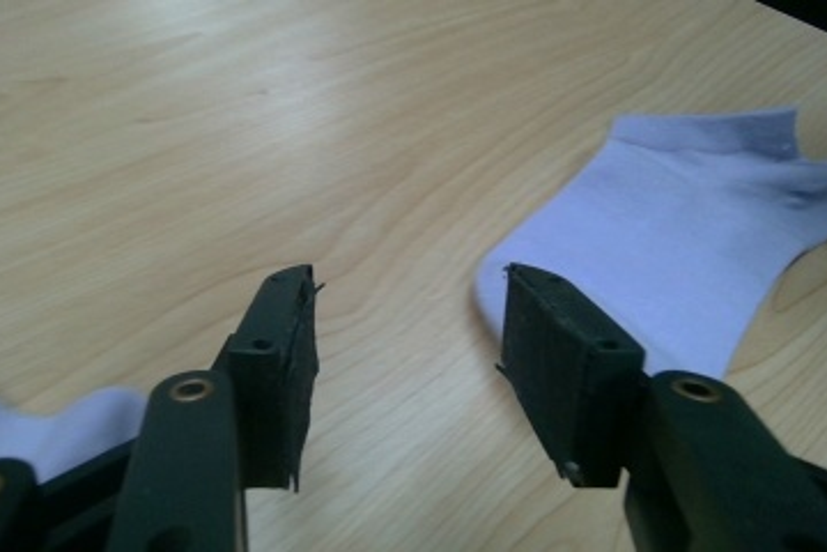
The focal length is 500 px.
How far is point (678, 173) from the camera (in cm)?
21.4
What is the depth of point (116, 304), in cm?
16.6
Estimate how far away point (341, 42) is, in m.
0.263
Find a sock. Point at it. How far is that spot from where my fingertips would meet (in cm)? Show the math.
Where the fingertips would meet: at (401, 309), depth ≈ 11.4 cm
Sock: at (674, 231), depth ≈ 19.5 cm
Forward = object depth - fingertip depth = 19.5 - 11.4 = 8.1 cm
Right of the fingertips ≈ 11.5 cm
Down from the fingertips ≈ -2.5 cm
Total distance = sqrt(forward^2 + right^2 + down^2) = sqrt(8.1^2 + 11.5^2 + (-2.5)^2) = 14.3 cm
